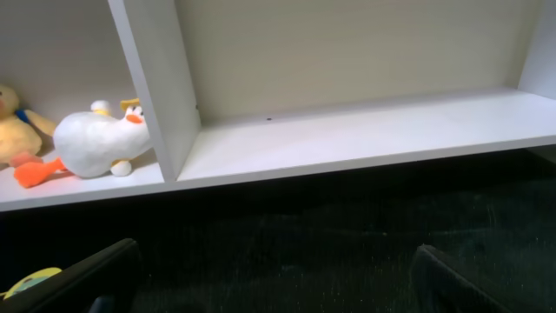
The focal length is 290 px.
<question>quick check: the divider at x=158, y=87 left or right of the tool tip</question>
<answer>Left</answer>
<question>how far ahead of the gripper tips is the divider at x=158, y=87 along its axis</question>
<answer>~8.6 in</answer>
